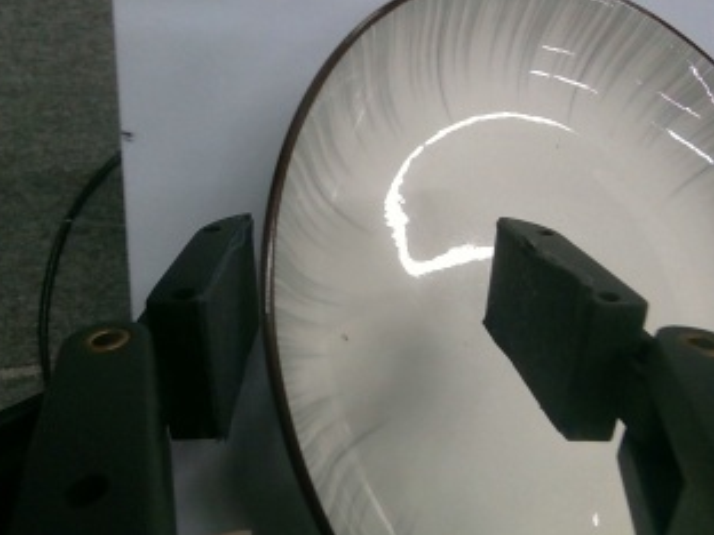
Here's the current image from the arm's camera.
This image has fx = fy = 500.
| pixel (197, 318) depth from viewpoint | 7.0 centimetres |
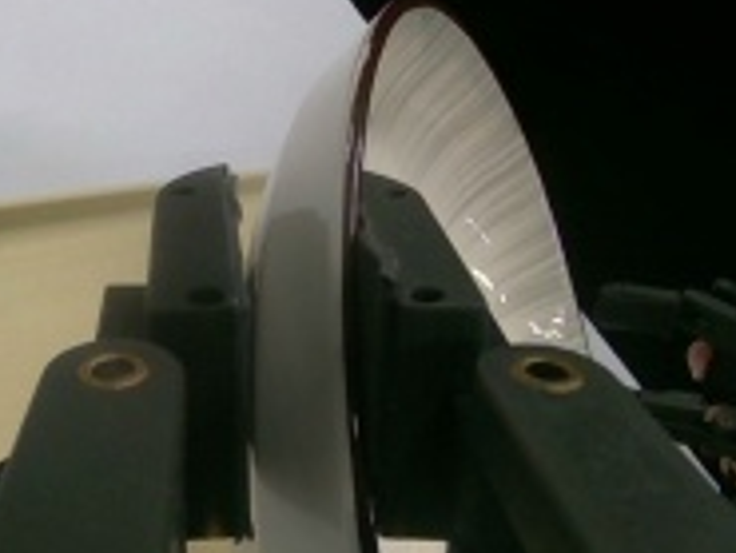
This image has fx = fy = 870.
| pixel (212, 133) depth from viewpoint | 40.7 centimetres |
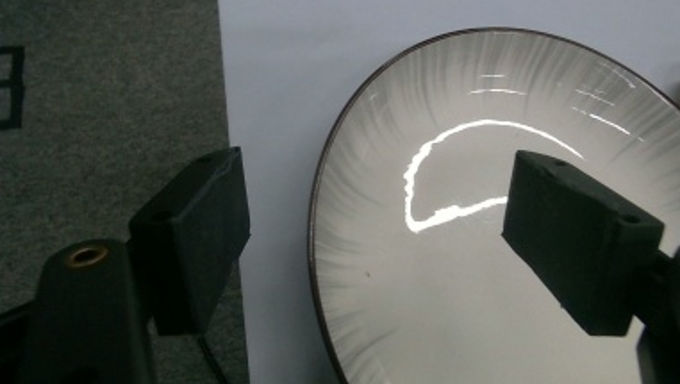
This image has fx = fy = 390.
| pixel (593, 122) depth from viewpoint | 17.3 centimetres |
